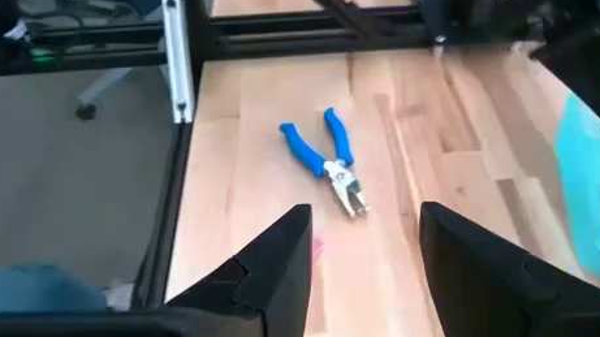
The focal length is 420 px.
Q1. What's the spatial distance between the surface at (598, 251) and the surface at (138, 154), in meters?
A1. 1.456

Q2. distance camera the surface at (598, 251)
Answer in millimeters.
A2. 325

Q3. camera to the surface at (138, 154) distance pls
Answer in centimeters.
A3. 153.1

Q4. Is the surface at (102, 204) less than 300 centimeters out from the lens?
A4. yes

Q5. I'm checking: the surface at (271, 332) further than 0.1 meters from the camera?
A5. no

